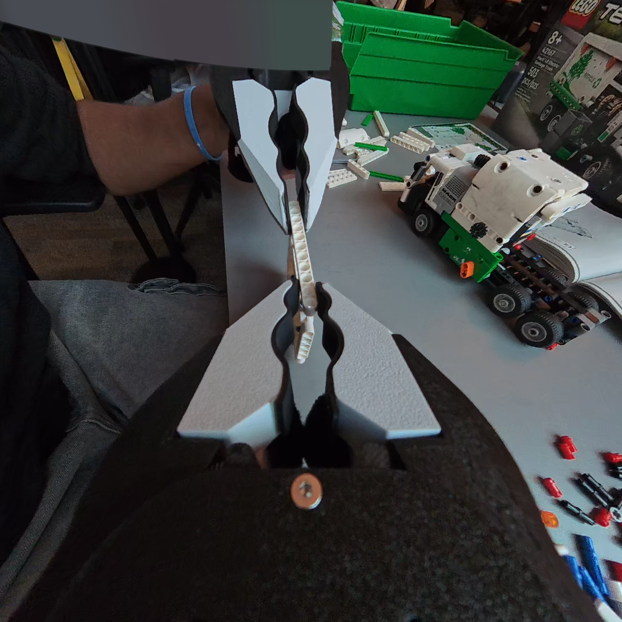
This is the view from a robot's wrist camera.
1. camera to the spot at pixel (208,146) distance pls
I need it in metres. Round it.
0.29 m
2. The spot at pixel (43,510) and the spot at pixel (115,357): which one is nearer to the camera?
the spot at pixel (43,510)
3. I'd like the distance from the camera to the spot at pixel (243,216). I need it in metres. Round it.
0.28 m
4. Which is further into the scene, the spot at pixel (341,18) or the spot at pixel (347,367)?
the spot at pixel (341,18)
5. Depth to the spot at pixel (465,302), please. I need it in metres. Round it.
0.25 m
6. need distance the spot at pixel (347,367) to the spot at pixel (465,302)
I need it in metres. Round it.
0.22 m
7. How much distance lies between the spot at pixel (243,216) and the spot at pixel (115,357), point to point in metres? Round it.
0.22 m
